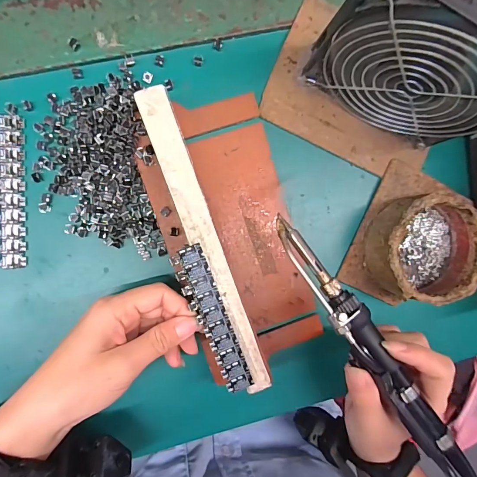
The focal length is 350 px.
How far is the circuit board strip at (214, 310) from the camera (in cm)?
24.2
